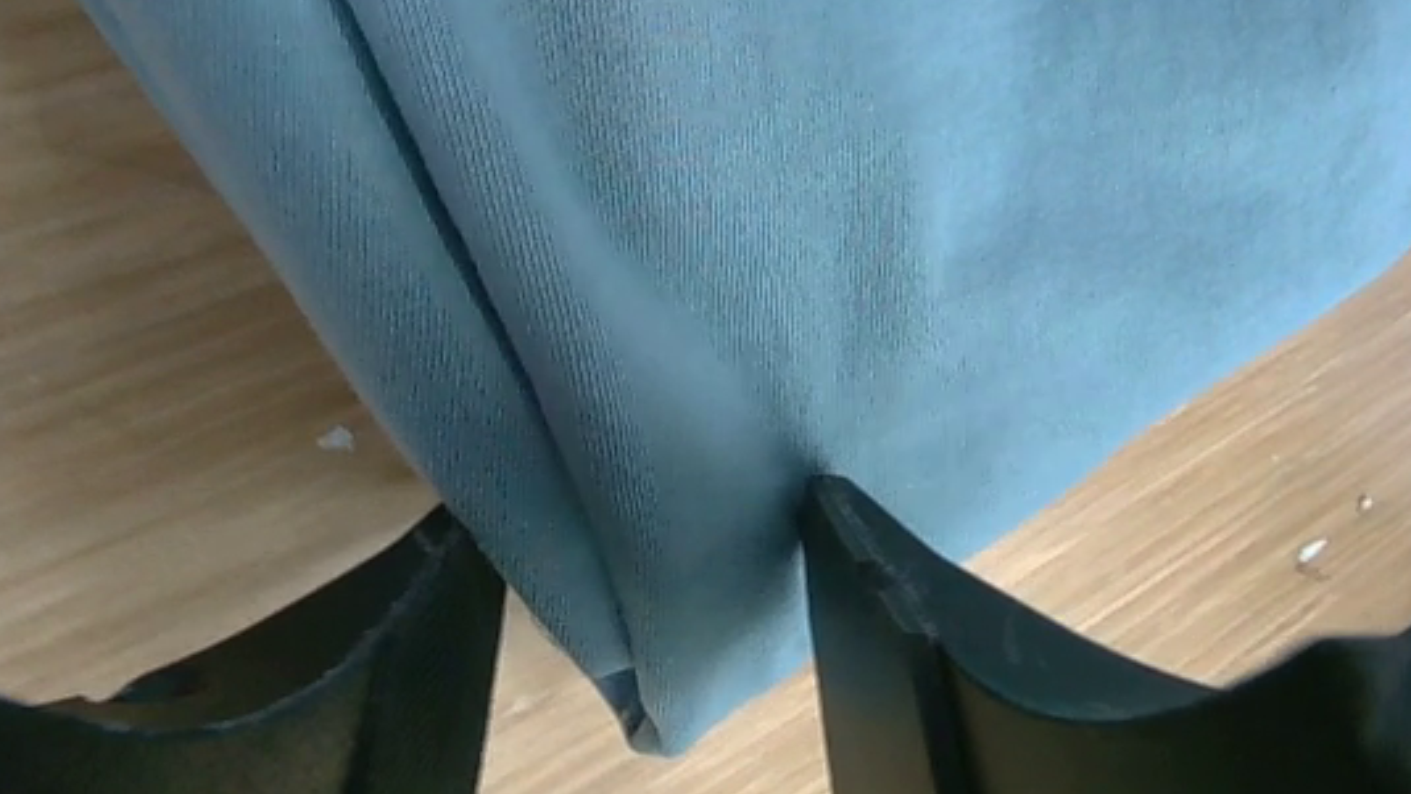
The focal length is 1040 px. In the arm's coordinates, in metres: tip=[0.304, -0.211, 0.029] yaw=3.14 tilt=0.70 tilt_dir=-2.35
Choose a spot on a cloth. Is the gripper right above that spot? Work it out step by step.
Cloth: at (713, 112)
Where the gripper would land: (665, 494)
Gap right in the image ≈ 0.005 m
Gap up in the image ≈ 0.054 m
Image right, in the arm's axes = (cos(yaw), sin(yaw)) = (cos(3.14), sin(3.14)) = (-1.000, 0.002)
Image up, in the arm's axes = (-sin(yaw), cos(yaw)) = (-0.002, -1.000)
Move = gap right * image right + gap up * image up = 0.005 * (-1.000, 0.002) + 0.054 * (-0.002, -1.000) = (-0.005, -0.054) m
New position = tip + move = (0.304, -0.211) + (-0.005, -0.054) = (0.299, -0.265) m
Distance to move = sqrt((-0.005)^2 + (-0.054)^2) = 0.054 m
Lined up (within 0.02 m)? 0.054 >= 0.02, so no
